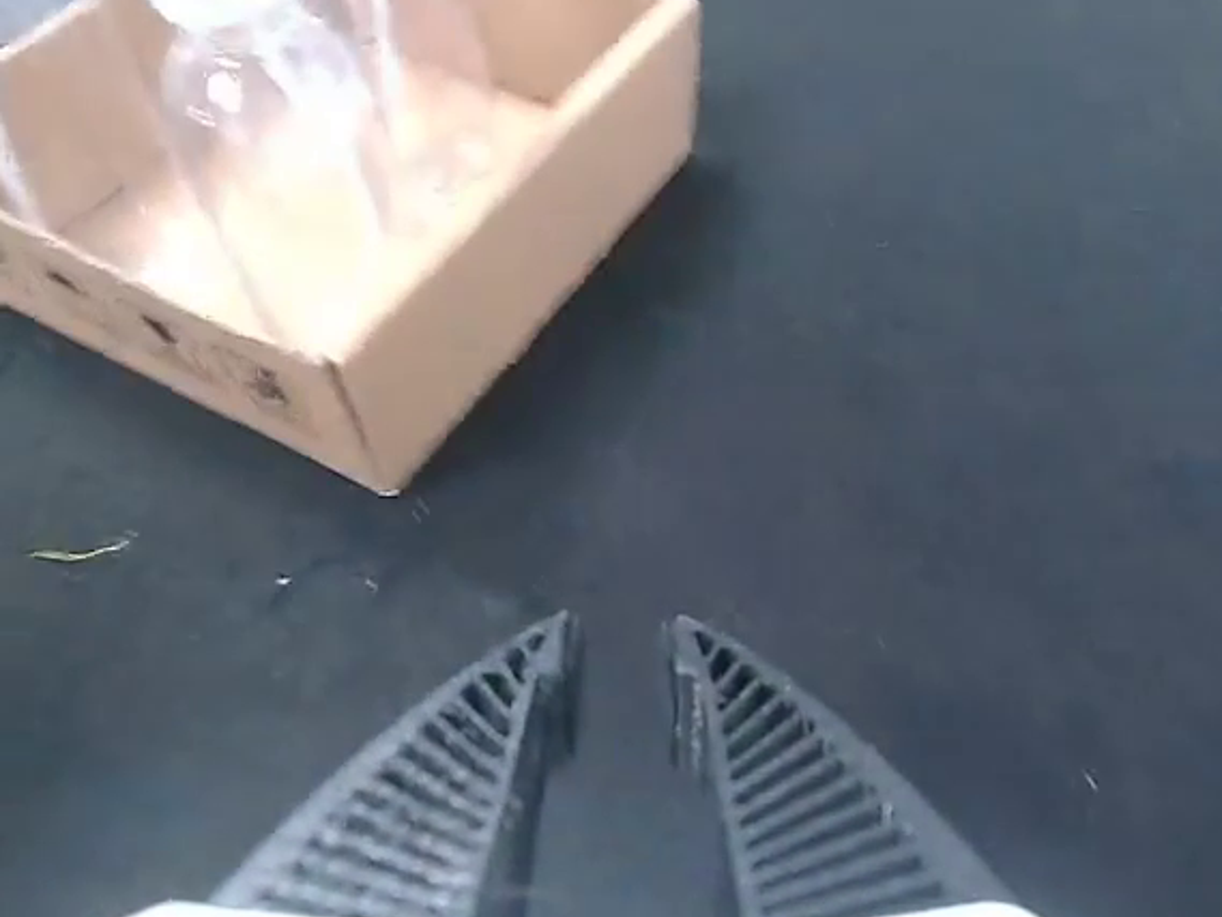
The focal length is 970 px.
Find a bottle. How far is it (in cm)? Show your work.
Position in the image: (297, 265)
Edge pixels: (180, 168), (364, 134)
Span in pixels = sqrt((364 - 180)^2 + (168 - 134)^2) = 187 px
Actual span ≈ 5.8 cm
Distance = focal length * actual span / span in pixels = 970 * 5.8 / 187 = 30.1 cm
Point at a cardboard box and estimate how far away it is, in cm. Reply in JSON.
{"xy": [366, 391], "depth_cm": 21.5}
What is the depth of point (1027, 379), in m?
0.240
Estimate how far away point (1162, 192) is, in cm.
26.7
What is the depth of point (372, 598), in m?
0.220
